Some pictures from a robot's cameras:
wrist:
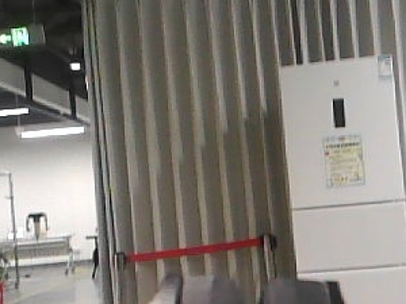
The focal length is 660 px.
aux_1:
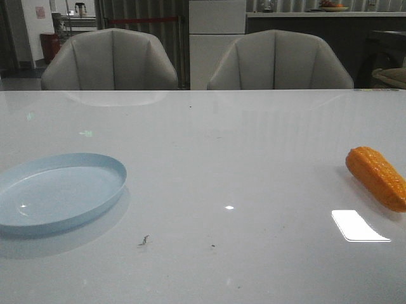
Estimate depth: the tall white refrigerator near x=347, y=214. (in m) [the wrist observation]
3.16 meters

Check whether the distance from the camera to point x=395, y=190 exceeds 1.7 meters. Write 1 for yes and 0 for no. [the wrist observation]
1

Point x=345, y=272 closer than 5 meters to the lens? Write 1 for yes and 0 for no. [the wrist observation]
1

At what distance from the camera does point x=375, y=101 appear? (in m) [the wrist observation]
3.18 meters

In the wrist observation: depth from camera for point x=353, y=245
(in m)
3.15 meters

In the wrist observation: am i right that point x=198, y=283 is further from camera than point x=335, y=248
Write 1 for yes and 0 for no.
0

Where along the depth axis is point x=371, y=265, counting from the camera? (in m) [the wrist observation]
3.13 meters

